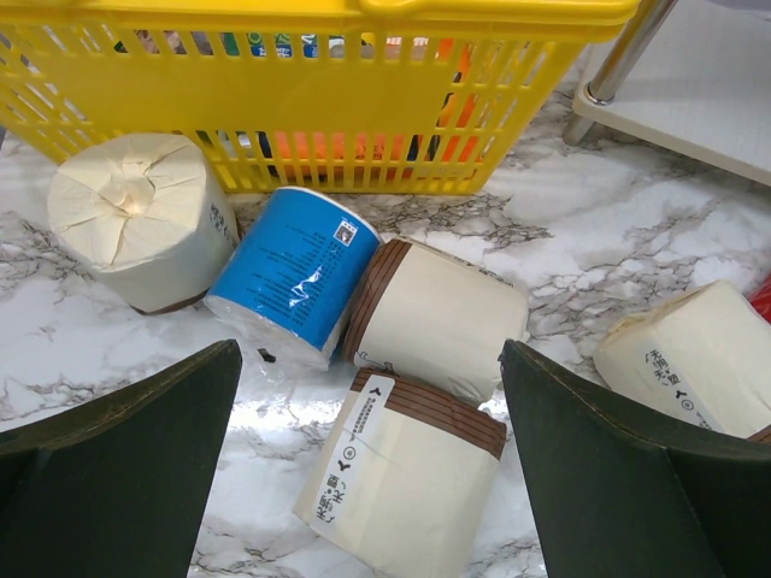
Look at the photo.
The vertical direction in the picture that takes the yellow basket at [325, 95] to the roll at [435, 318] is down.
Direction to move the gripper sideways, away from the roll at [435, 318]: left.
Horizontal side of the yellow basket at [325, 95] where the fingertips appear: right
